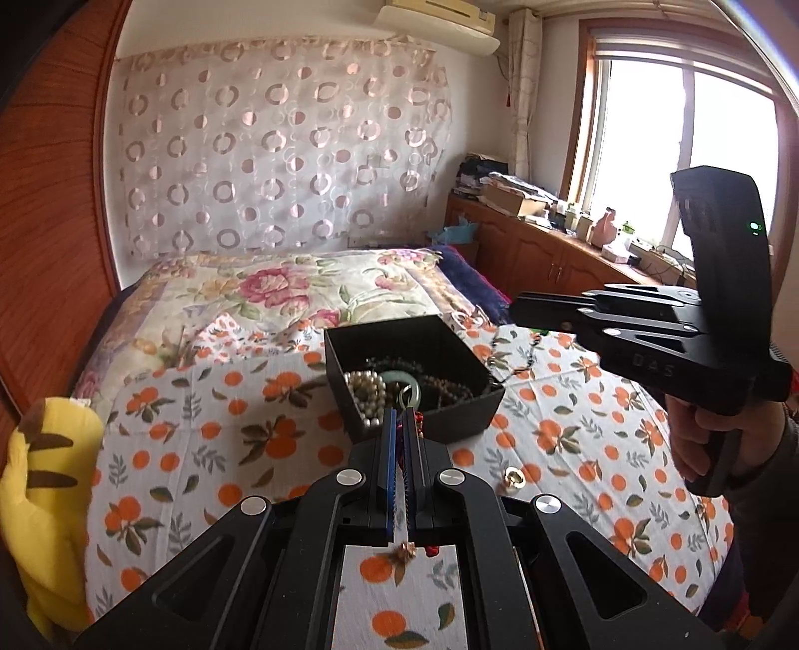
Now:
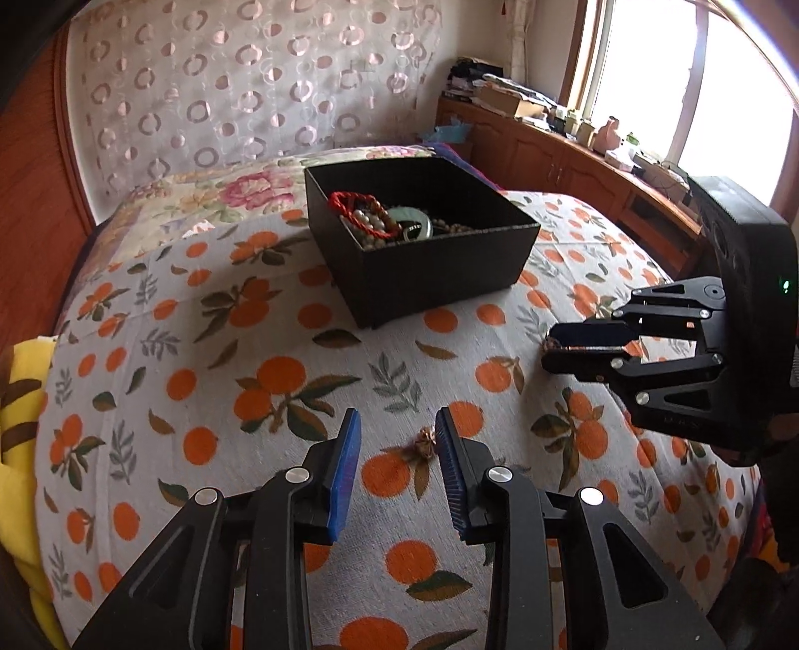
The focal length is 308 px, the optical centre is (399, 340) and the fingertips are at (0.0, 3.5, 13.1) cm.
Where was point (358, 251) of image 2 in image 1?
[363, 424]
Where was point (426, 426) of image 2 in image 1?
[405, 541]
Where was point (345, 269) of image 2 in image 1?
[354, 427]
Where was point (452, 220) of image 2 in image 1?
[440, 376]
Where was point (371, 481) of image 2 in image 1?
[366, 572]
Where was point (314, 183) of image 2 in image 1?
[330, 348]
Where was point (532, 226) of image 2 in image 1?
[498, 394]
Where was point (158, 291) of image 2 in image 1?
[202, 411]
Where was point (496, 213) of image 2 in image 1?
[475, 373]
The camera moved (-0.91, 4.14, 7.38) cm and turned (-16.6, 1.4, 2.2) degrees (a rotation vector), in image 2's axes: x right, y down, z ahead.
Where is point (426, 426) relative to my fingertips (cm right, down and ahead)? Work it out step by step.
Match in image 1: (405, 541)
Lens distortion: too large to triangulate
Depth ≈ 14.6 cm
Right of the camera = (x - centre x) * depth / focal length = (426 - 399) * 14.6 / 308 = 1.3 cm
Down from the camera = (y - centre y) * depth / focal length = (426 - 340) * 14.6 / 308 = 4.1 cm
Offset = (right, down, depth) - fingertips = (1.3, 4.1, 14.6) - (0.0, 3.5, 13.1) = (1.3, 0.6, 1.5) cm
Between the fingers? maybe
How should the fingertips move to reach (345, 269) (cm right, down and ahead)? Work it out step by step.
Match in image 1: (354, 427)
Lens distortion: too large to triangulate
Depth ≈ 17.2 cm
Right of the camera ≈ -3.1 cm
Down from the camera ≈ -4.1 cm
Offset = (right, down, depth) - fingertips = (-3.1, -4.1, 17.2) - (0.0, 3.5, 13.1) = (-3.1, -7.6, 4.1) cm
Between the fingers? no
